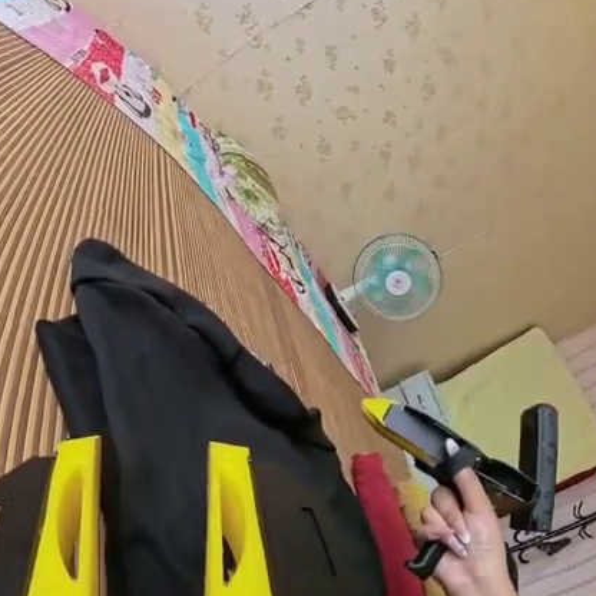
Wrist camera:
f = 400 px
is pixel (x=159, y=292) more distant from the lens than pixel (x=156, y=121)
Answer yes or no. No.
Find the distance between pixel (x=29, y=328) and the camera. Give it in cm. 23.1 cm.
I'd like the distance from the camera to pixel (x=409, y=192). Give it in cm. 206.8 cm.
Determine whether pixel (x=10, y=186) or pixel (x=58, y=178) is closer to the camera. Pixel (x=10, y=186).
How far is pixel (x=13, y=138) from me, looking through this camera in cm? 37.1 cm.
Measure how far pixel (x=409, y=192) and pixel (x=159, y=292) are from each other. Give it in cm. 192.0 cm.
